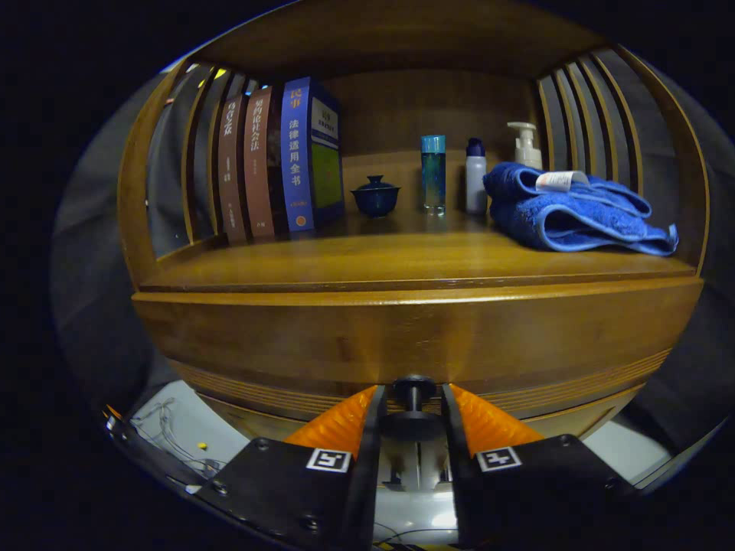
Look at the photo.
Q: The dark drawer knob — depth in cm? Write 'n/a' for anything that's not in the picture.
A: That's 12.6 cm.
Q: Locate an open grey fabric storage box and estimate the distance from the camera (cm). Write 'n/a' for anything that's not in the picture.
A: n/a
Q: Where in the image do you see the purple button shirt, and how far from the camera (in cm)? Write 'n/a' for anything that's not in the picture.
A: n/a
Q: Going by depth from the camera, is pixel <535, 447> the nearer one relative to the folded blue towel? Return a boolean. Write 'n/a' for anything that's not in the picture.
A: True
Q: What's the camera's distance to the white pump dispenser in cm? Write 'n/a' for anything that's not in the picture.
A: Depth: 27.5 cm.
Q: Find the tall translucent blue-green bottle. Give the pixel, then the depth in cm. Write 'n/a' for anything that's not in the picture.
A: <433, 174>, 32.9 cm
